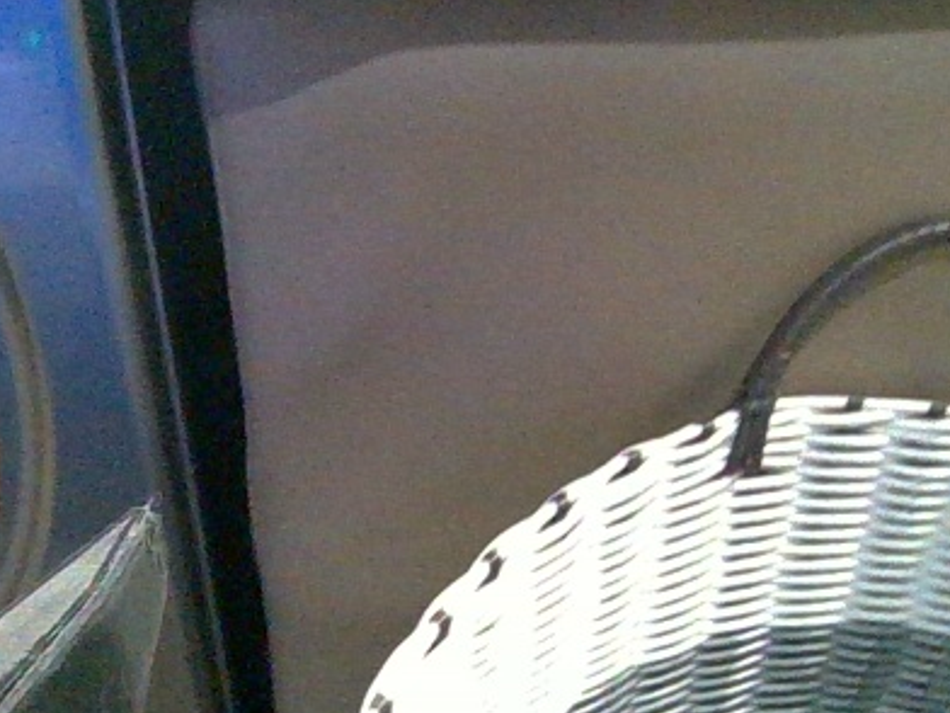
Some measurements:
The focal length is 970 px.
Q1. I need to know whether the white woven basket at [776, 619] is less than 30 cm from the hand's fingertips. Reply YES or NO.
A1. NO.

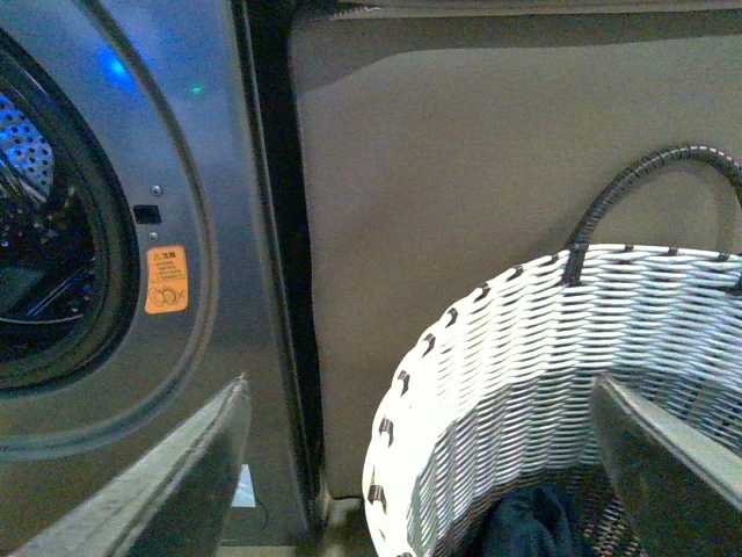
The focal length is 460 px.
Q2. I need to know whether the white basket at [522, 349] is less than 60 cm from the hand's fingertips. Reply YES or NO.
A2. YES.

